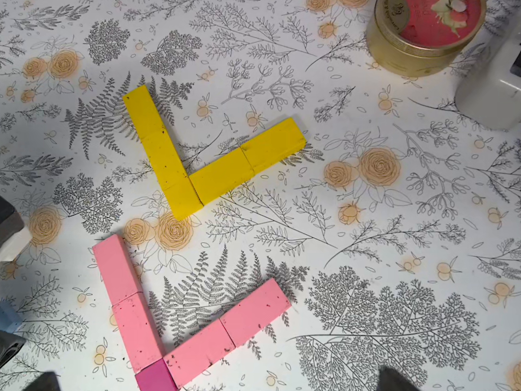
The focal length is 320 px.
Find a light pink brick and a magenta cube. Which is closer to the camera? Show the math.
Light pink brick: pixel (111, 253), depth ≈ 32.0 cm
Magenta cube: pixel (155, 378), depth ≈ 28.5 cm
Comparison: 28.5 < 32.0
Answer: magenta cube
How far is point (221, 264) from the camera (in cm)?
31.9
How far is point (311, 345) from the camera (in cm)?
29.0
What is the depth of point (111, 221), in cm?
34.5
